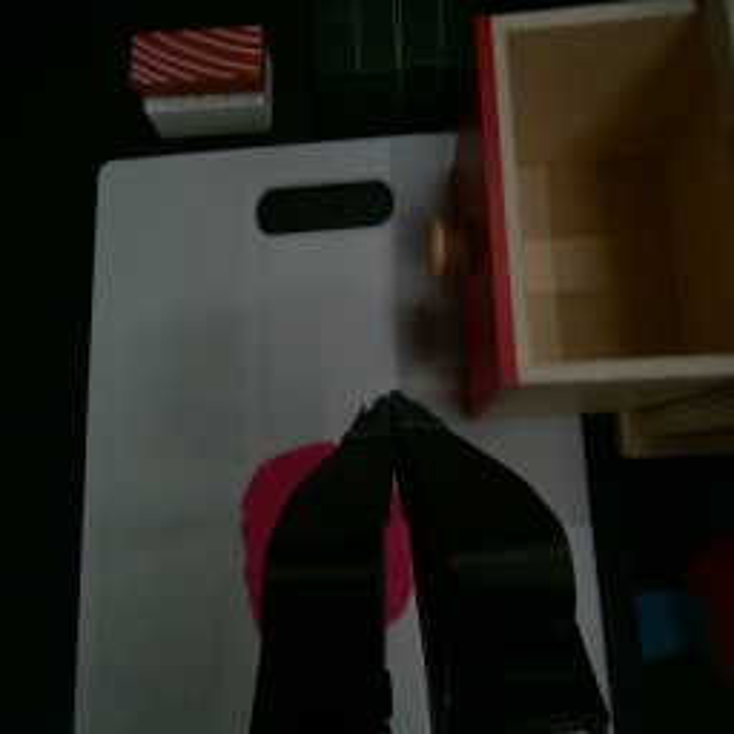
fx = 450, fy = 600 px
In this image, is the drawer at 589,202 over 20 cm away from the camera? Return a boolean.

true

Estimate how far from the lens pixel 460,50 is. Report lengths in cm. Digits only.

24.7

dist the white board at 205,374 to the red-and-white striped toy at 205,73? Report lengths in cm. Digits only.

12.9

